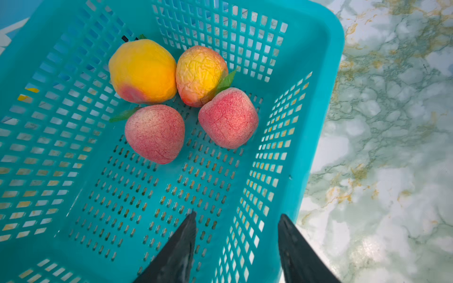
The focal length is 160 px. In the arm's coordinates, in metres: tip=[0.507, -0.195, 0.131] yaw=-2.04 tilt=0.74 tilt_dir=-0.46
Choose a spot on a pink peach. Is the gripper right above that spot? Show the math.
Pink peach: pixel (154, 134)
Going straight down, the gripper lands at: (234, 199)
Gap right in the image ≈ -0.087 m
Gap up in the image ≈ 0.069 m
Image right, in the arm's axes = (cos(yaw), sin(yaw)) = (cos(-2.04), sin(-2.04)) = (-0.452, -0.892)
Image up, in the arm's axes = (-sin(yaw), cos(yaw)) = (0.892, -0.452)
Move = gap right × image right + gap up × image up = -0.087 × (-0.452, -0.892) + 0.069 × (0.892, -0.452) = (0.101, 0.046) m
Goal = tip + move = (0.507, -0.195) + (0.101, 0.046) = (0.608, -0.149) m
Length of the move = √(0.101² + 0.046²) = 0.111 m
Lined up (within 0.02 m)? 0.111 ≥ 0.02, so no
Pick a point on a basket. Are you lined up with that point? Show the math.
Basket: pixel (318, 73)
Going straight down, the gripper lands at: (234, 199)
Gap right in the image ≈ 0.073 m
Gap up in the image ≈ 0.104 m
Image right, in the arm's axes = (cos(yaw), sin(yaw)) = (cos(-2.04), sin(-2.04)) = (-0.452, -0.892)
Image up, in the arm's axes = (-sin(yaw), cos(yaw)) = (0.892, -0.452)
Move = gap right × image right + gap up × image up = 0.073 × (-0.452, -0.892) + 0.104 × (0.892, -0.452) = (0.060, -0.112) m
Goal = tip + move = (0.507, -0.195) + (0.060, -0.112) = (0.567, -0.307) m
Length of the move = √(0.060² + (-0.112)²) = 0.127 m
Lined up (within 0.02 m)? 0.127 ≥ 0.02, so no
